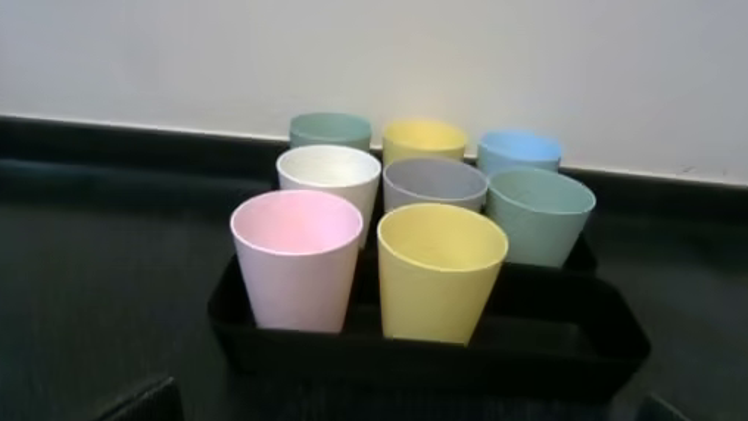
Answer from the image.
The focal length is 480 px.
Q: If the gripper fingers can only open to 0.2 meters, is the yellow cup at x=443, y=243 narrow enough to fit between them? Return a boolean.
A: True
Q: right or left: where does the pink cup at x=296, y=227 have to go to get to the black tray at x=551, y=361?
A: right
Q: In this wrist-camera shot, is the pink cup at x=296, y=227 to the right or the left of the yellow cup at x=443, y=243?
A: left
Q: Which way does the yellow cup at x=443, y=243 have to go in the picture to reach the black tray at x=551, y=361? Up or down?
A: down
Q: For moving the pink cup at x=296, y=227 to the black tray at x=551, y=361, state the direction in the image: up or down.
A: down
